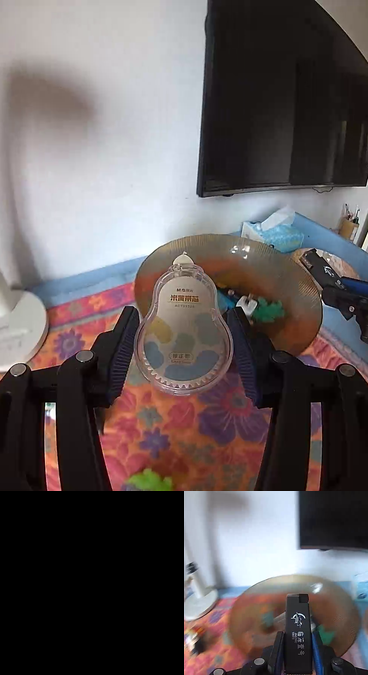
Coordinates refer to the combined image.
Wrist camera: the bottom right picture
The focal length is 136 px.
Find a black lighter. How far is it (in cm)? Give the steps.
Position in the image: (298, 631)
Edges: (284, 634), (311, 634)
Size in the image = 311 − 284 = 27 px
Physical size ≈ 2.3 cm
Distance = focal length × physical size / size in the image = 136 × 2.3 / 27 = 11.6 cm
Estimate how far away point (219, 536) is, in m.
0.366
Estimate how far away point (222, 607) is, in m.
0.383
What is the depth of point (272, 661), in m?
0.078
